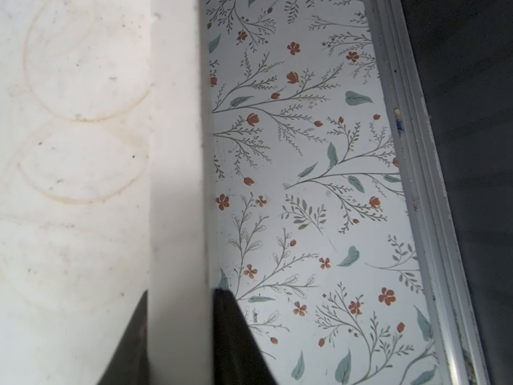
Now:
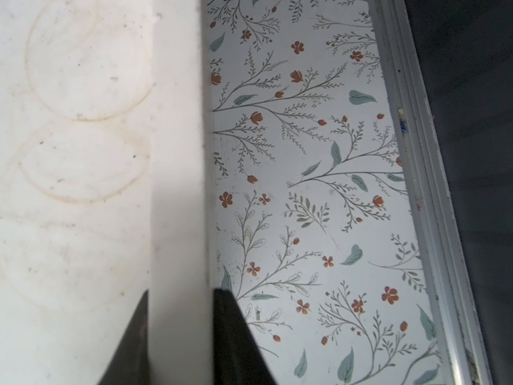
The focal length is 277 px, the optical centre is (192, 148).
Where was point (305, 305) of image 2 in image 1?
[302, 307]
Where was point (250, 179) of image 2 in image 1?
[246, 181]
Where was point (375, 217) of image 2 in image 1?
[372, 218]
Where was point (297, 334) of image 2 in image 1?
[294, 336]
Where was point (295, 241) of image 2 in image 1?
[292, 243]
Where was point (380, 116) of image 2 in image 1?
[376, 116]
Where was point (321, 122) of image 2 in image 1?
[318, 123]
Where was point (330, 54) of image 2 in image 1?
[326, 55]
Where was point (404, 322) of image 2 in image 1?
[401, 324]
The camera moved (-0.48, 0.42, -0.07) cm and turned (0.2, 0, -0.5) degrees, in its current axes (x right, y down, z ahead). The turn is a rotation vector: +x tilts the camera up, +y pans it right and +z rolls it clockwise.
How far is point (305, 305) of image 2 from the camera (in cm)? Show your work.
In image 1: (302, 307)
Lens distortion: small, but non-square pixels can throw off triangulation
Depth ≈ 30.9 cm
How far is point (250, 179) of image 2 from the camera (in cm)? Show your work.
In image 1: (246, 181)
Lens distortion: small
With the camera's turn undone = (246, 181) rotated by (-0.2, 0, 0.5) degrees = (246, 182)
Parallax in x = 246 − 250 = -4 px, too small to triangulate
Depth ≈ 34.5 cm
